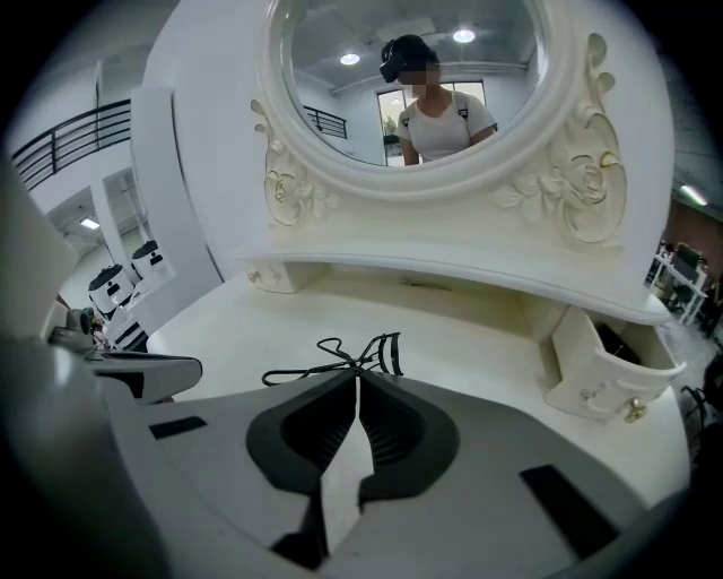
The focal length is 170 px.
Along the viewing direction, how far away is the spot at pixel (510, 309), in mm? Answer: 202
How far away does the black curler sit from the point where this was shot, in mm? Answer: 182
